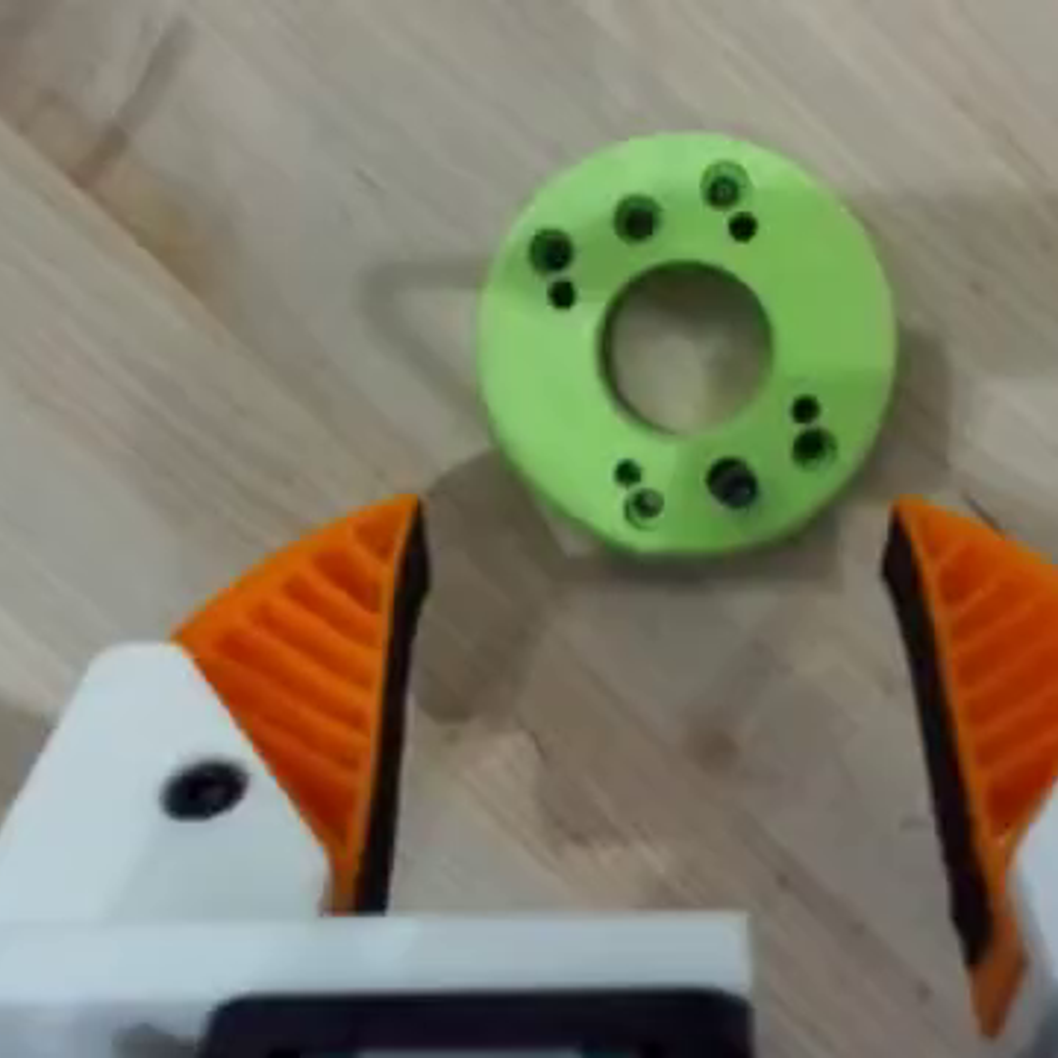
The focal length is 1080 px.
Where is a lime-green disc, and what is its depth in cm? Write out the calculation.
Location: (671, 201)
Edge pixels: (687, 136), (687, 553)
Span in the image = 553 - 136 = 417 px
True span ≈ 8.7 cm
Distance from the camera = focal length * true span / span in the image = 1080 * 8.7 / 417 = 22.5 cm
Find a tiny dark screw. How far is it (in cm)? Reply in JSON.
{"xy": [201, 794], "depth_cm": 15.3}
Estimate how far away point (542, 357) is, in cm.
22.6
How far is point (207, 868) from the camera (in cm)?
13.9
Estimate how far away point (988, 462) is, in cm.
24.5
